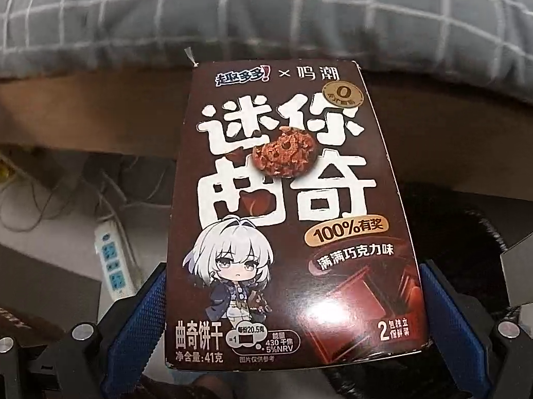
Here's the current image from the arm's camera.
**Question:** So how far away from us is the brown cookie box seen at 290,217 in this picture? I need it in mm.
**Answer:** I'd say 114 mm.

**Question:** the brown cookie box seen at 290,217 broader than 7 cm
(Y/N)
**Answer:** Y

